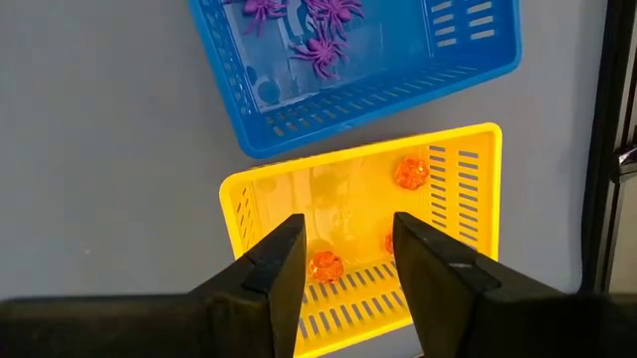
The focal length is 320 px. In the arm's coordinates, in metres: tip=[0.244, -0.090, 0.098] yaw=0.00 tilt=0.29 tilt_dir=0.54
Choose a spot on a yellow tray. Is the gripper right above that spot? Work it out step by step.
Yellow tray: pixel (358, 229)
Where the gripper would land: (292, 174)
Gap right in the image ≈ 0.047 m
Gap up in the image ≈ -0.043 m
Image right, in the arm's axes = (cos(yaw), sin(yaw)) = (cos(0.00), sin(0.00)) = (1.000, 0.000)
Image up, in the arm's axes = (-sin(yaw), cos(yaw)) = (0.000, 1.000)
Move = gap right * image right + gap up * image up = 0.047 * (1.000, 0.000) + (-0.043) * (0.000, 1.000) = (0.047, -0.043) m
New position = tip + move = (0.244, -0.090) + (0.047, -0.043) = (0.291, -0.133) m
Length of the move = sqrt(0.047^2 + (-0.043)^2) = 0.064 m
Lined up (within 0.02 m)? 0.064 >= 0.02, so no
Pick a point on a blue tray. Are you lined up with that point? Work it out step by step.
Blue tray: pixel (348, 70)
Where the gripper would land: (292, 174)
Gap right in the image ≈ 0.035 m
Gap up in the image ≈ 0.064 m
Image right, in the arm's axes = (cos(yaw), sin(yaw)) = (cos(0.00), sin(0.00)) = (1.000, 0.000)
Image up, in the arm's axes = (-sin(yaw), cos(yaw)) = (0.000, 1.000)
Move = gap right * image right + gap up * image up = 0.035 * (1.000, 0.000) + 0.064 * (0.000, 1.000) = (0.035, 0.064) m
New position = tip + move = (0.244, -0.090) + (0.035, 0.064) = (0.279, -0.026) m
Length of the move = sqrt(0.035^2 + 0.064^2) = 0.073 m
Lined up (within 0.02 m)? 0.073 >= 0.02, so no
